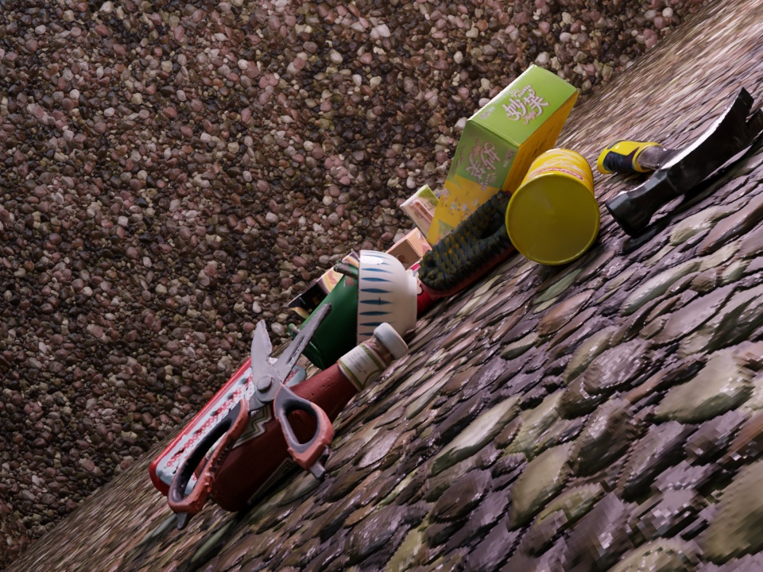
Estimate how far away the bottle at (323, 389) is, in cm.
63.1
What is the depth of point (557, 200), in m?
0.615
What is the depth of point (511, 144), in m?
0.862
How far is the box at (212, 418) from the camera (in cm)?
89.0
